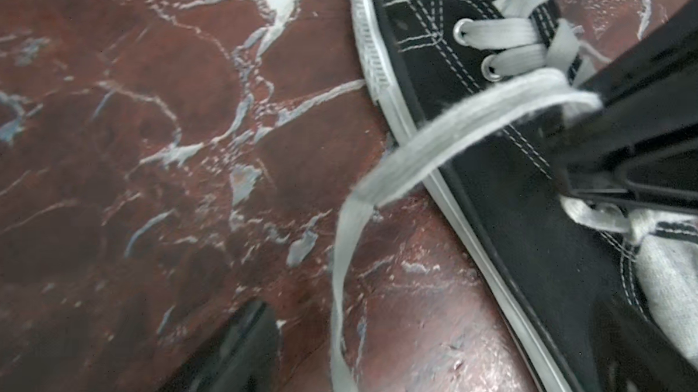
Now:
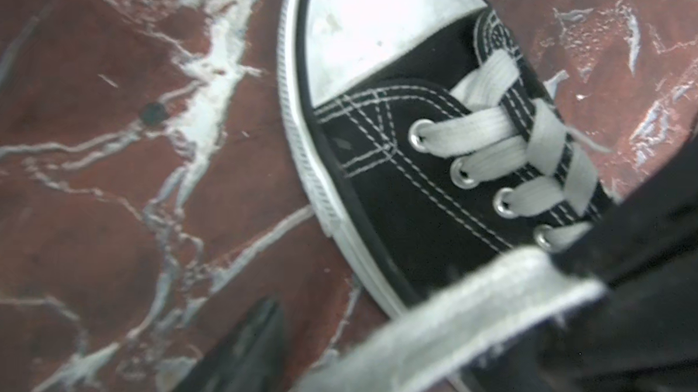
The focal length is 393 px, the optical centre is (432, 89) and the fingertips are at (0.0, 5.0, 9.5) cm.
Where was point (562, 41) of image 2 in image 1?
[583, 1]
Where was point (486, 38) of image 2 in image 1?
out of view
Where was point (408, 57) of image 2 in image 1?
out of view
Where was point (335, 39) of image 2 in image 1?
out of view
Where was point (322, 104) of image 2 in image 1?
out of view
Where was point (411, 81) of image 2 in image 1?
out of view
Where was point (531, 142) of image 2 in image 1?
[551, 49]
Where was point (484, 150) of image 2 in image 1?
[512, 50]
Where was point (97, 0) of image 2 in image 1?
out of view
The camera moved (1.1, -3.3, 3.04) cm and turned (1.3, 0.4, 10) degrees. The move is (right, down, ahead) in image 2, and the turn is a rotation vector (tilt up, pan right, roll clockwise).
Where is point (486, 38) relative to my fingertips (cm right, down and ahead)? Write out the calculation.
Match in image 1: out of view, so can't triangulate
Estimated depth: about 13.1 cm
Right of the camera = (x - centre x) * depth / focal length = (486 - 432) * 13.1 / 393 = 1.8 cm
Down from the camera = (y - centre y) * depth / focal length = (38 - 89) * 13.1 / 393 = -1.7 cm
Offset = (right, down, depth) - fingertips = (1.8, -1.7, 13.1) - (0.0, 5.0, 9.5) = (1.8, -6.7, 3.6) cm
Between the fingers? no
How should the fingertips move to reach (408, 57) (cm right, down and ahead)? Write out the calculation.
Match in image 1: out of view, so can't triangulate
Estimated depth: about 12.5 cm
Right of the camera = (x - centre x) * depth / focal length = (408 - 432) * 12.5 / 393 = -0.8 cm
Down from the camera = (y - centre y) * depth / focal length = (57 - 89) * 12.5 / 393 = -1.0 cm
Offset = (right, down, depth) - fingertips = (-0.8, -1.0, 12.5) - (0.0, 5.0, 9.5) = (-0.8, -6.0, 3.0) cm
Between the fingers? no
